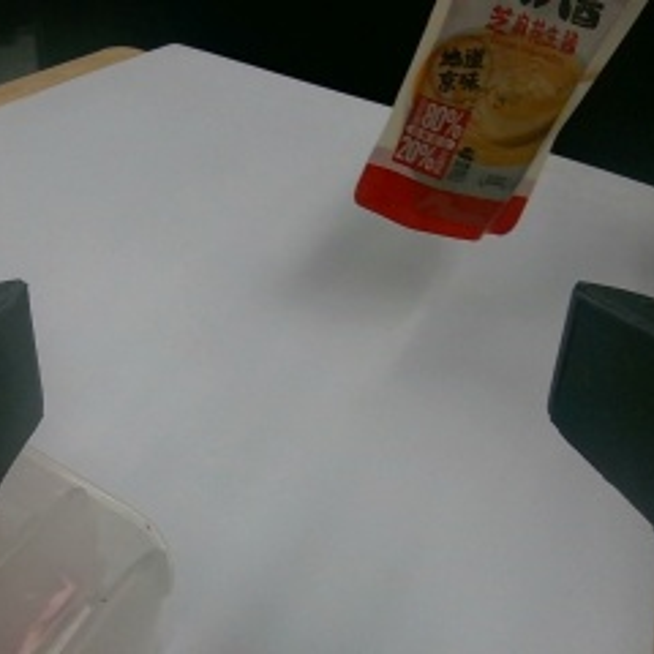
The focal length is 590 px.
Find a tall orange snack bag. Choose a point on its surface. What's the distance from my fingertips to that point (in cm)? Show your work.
Where the fingertips would meet: pixel (282, 301), depth: about 10.8 cm
Tall orange snack bag: pixel (510, 58), depth: about 24.0 cm
Ahead = object depth - fingertip depth = 24.0 - 10.8 = 13.2 cm
Right of the fingertips: about 9.9 cm
Down from the fingertips: about -10.5 cm
Distance = sqrt(ahead^2 + right^2 + down^2) = sqrt(13.2^2 + 9.9^2 + (-10.5)^2) = 19.6 cm
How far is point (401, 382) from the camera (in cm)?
28.9
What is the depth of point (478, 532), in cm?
23.2
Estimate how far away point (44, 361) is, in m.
0.280
